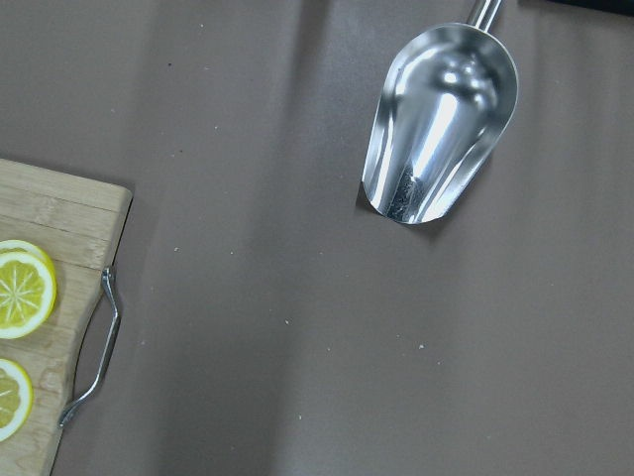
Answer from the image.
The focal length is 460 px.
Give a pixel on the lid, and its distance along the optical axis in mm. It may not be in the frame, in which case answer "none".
none

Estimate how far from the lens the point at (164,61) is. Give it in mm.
380 mm.

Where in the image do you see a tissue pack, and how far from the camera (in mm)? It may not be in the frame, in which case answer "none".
none

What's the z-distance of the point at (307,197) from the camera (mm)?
362 mm.

